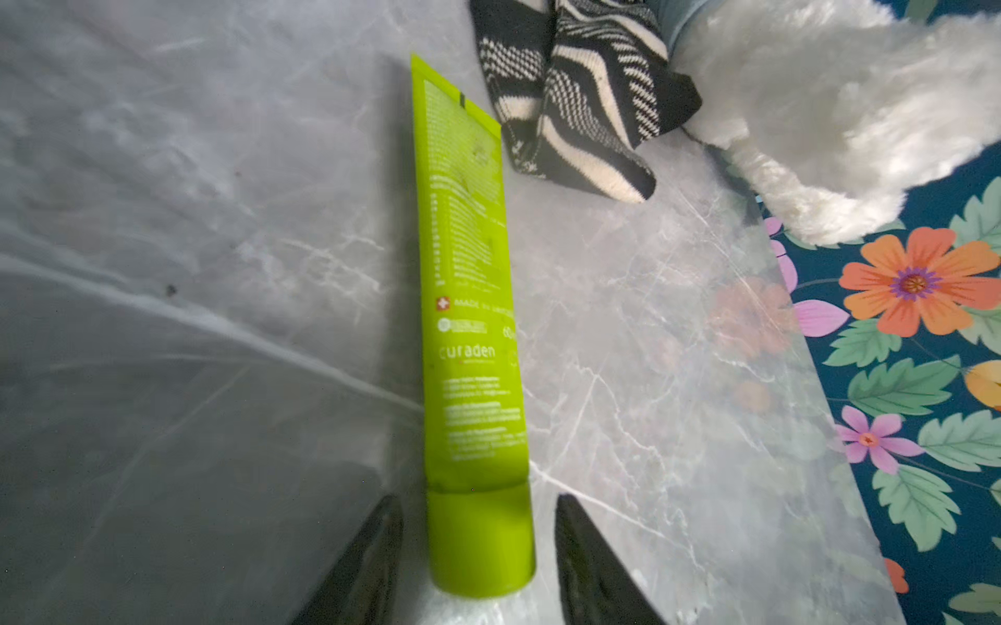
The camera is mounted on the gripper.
Query: 7 cm of clearance, enough for the lime-green plastic toothpaste tube? Return JSON.
Result: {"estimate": true}
Query: Compute the depth of the white plush toy in camera coordinates. I need it in centimetres. Return JSON.
Result: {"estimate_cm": 15.1}
Query: Longest visible extent of the lime-green plastic toothpaste tube (centimetres)? Return JSON.
Result: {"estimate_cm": 14.7}
Query: The black-and-white striped sock — depth (centimetres)? Return JSON.
Result: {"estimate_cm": 16.9}
